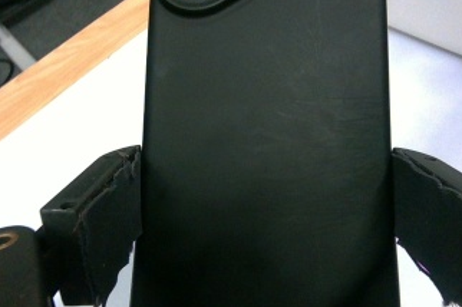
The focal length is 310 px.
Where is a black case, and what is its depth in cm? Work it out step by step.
Position in the image: (266, 251)
Edges: (142, 154), (389, 154)
Apparent span = 389 - 142 = 247 px
Physical span ≈ 6.7 cm
Distance from the camera = focal length × physical span / apparent span = 310 × 6.7 / 247 = 8.4 cm
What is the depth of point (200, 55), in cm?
8.7
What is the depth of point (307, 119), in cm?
8.5
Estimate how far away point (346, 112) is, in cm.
8.5
